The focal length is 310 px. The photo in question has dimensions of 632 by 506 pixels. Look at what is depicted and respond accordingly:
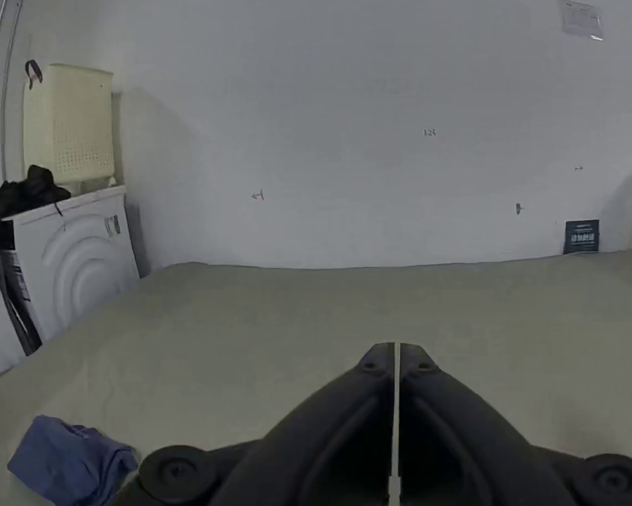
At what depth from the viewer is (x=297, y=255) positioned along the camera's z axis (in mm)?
1219

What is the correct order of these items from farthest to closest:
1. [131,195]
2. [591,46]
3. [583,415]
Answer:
[131,195] → [591,46] → [583,415]

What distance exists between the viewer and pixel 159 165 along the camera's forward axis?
1.250 meters

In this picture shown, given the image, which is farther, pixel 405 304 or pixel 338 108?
pixel 338 108

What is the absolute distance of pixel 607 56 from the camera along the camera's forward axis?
67.6cm

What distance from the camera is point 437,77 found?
2.961 ft

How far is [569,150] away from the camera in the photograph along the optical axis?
0.854 meters

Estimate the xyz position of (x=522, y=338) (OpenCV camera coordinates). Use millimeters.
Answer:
(423, 198, 549)

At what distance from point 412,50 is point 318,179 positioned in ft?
1.886

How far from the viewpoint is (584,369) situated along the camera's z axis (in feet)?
1.315

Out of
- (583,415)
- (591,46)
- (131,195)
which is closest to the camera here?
(583,415)

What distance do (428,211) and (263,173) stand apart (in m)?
0.625

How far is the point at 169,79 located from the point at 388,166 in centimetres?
100.0

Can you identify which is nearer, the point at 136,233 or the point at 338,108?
the point at 338,108

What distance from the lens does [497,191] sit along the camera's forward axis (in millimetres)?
974

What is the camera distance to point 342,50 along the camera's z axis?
0.949 meters

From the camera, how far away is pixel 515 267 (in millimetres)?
905

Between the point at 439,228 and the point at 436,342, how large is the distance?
56.5cm

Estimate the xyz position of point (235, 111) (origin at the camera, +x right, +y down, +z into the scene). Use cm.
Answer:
(-33.1, -52.1, 110.5)

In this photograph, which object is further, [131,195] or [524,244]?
[131,195]

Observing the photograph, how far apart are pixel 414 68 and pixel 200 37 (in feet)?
2.887

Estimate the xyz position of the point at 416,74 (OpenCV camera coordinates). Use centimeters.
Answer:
(32.1, -61.5, 91.8)

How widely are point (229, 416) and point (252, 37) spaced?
3.913 ft
